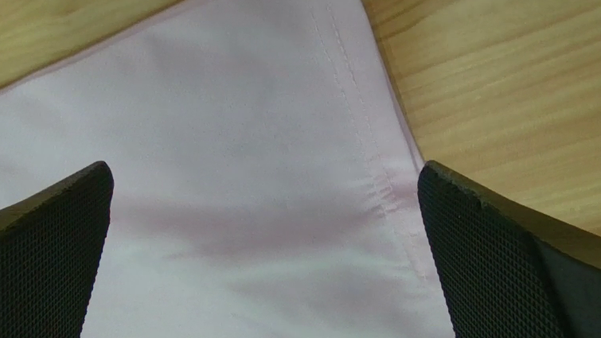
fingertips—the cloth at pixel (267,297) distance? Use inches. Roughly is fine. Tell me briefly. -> About 5 inches straight-line.
